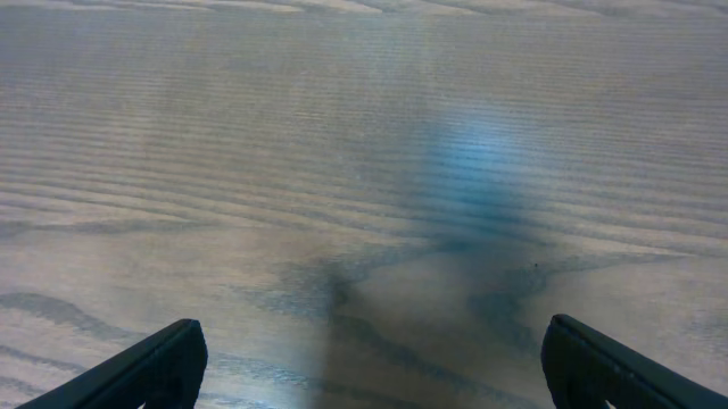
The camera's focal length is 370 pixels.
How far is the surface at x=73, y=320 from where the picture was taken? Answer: about 19.3 centimetres
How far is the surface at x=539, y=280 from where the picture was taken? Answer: about 18.5 centimetres
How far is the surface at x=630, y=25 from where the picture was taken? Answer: about 25.5 centimetres
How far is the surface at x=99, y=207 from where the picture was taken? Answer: about 22.2 centimetres
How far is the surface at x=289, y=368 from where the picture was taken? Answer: about 17.7 centimetres
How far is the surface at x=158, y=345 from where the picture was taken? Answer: about 7.9 centimetres
